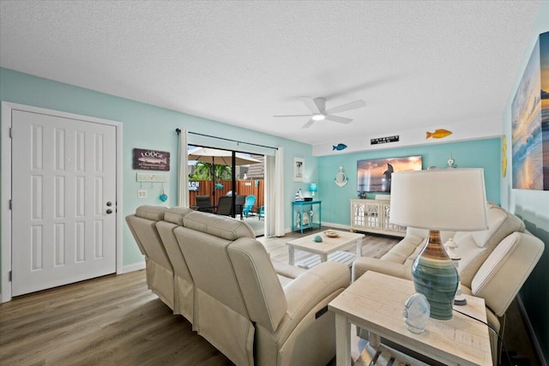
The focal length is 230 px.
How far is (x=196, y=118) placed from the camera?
3.91m

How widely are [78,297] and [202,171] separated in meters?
2.85

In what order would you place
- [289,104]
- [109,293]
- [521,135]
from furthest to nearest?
[289,104] > [109,293] > [521,135]

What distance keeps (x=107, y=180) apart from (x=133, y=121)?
890mm

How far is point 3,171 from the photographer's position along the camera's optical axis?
234cm

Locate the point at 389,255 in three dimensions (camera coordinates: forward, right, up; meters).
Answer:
(2.35, 1.17, -0.75)

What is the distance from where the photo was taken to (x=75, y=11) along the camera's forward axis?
162cm

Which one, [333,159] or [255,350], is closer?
[255,350]

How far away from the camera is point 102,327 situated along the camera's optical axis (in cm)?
190

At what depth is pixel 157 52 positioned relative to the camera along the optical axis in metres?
2.09

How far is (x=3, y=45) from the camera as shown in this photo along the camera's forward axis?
1991 millimetres

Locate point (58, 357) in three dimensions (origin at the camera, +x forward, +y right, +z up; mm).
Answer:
(1590, -1495, -1207)

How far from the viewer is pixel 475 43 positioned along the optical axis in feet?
6.29

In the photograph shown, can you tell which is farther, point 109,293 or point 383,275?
point 109,293

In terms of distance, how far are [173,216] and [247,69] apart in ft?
5.38

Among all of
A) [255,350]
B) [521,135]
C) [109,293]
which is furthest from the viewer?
[109,293]

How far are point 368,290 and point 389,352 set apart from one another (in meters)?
0.48

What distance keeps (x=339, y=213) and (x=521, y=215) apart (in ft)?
13.5

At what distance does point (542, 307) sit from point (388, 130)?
3998 millimetres

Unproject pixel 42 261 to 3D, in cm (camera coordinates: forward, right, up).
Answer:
(257, -260, -87)

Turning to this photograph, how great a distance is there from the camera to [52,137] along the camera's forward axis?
8.61 feet

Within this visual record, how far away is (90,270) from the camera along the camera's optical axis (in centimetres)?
287

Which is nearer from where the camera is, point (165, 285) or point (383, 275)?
point (383, 275)
